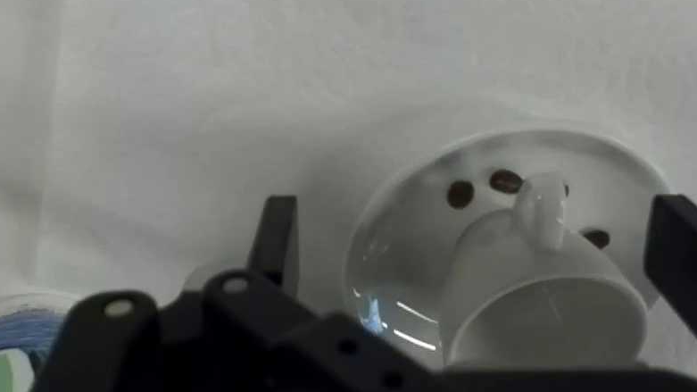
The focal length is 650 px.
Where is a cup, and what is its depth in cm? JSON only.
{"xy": [541, 304], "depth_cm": 20.2}
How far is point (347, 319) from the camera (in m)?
0.10
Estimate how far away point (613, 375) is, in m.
0.09
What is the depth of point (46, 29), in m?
0.20
